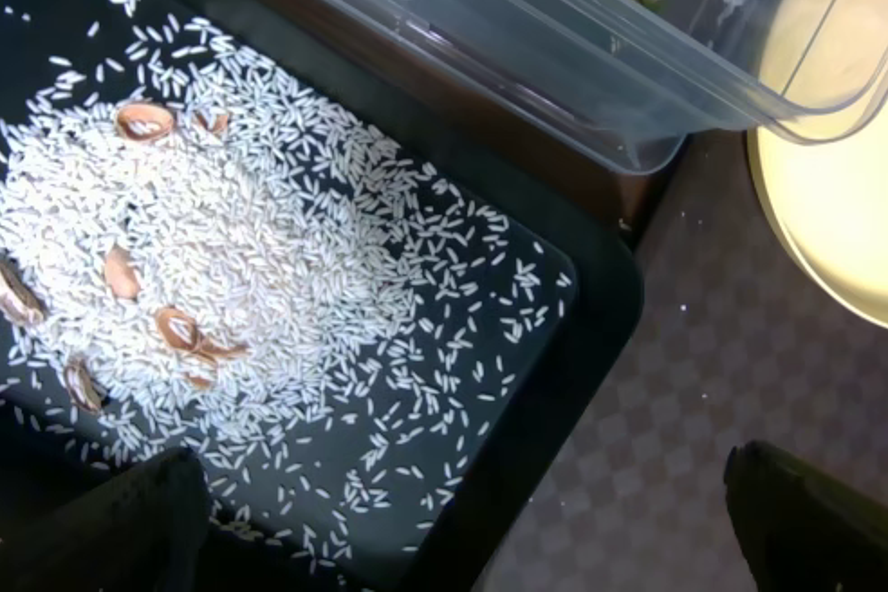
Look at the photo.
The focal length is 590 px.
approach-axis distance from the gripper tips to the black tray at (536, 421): 11.3 cm
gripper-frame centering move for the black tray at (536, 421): 3.0 cm to the right, 8.6 cm down
